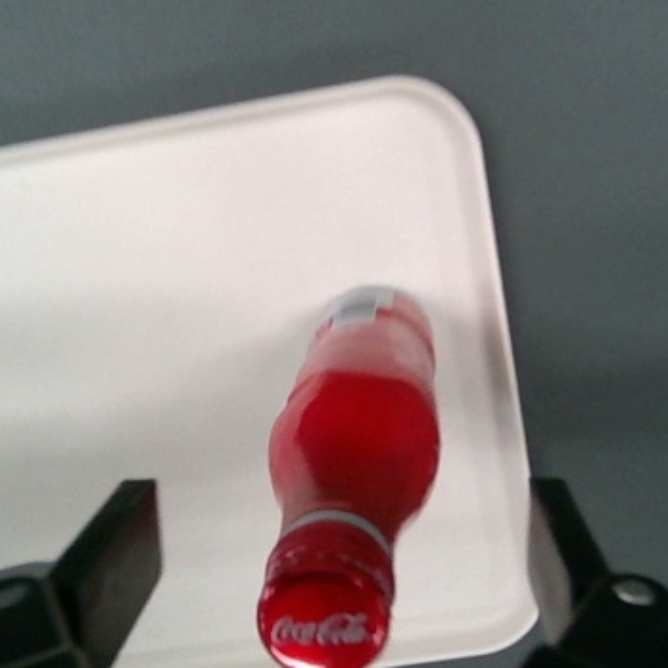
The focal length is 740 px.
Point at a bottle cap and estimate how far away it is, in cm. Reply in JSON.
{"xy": [323, 611], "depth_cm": 14.6}
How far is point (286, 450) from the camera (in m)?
0.198
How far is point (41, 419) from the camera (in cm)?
33.8
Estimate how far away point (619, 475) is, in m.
0.341
